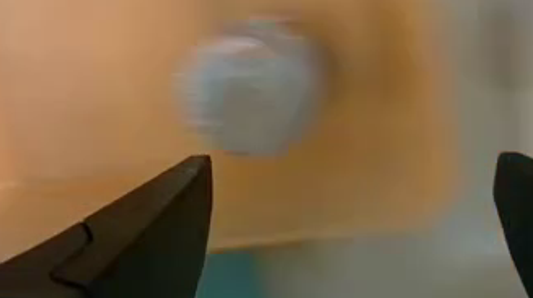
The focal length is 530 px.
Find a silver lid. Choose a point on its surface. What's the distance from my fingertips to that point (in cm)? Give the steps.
Where the fingertips would meet: at (355, 175), depth ≈ 11.0 cm
Silver lid: at (251, 87), depth ≈ 14.9 cm
Forward = object depth - fingertip depth = 14.9 - 11.0 = 3.9 cm
Right of the fingertips ≈ -2.5 cm
Down from the fingertips ≈ -1.8 cm
Straight-line distance = √(forward² + right² + down²) = √(3.9² + (-2.5)² + (-1.8)²) = 5.0 cm
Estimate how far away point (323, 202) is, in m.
0.223
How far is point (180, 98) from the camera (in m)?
0.217
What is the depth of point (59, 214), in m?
0.206
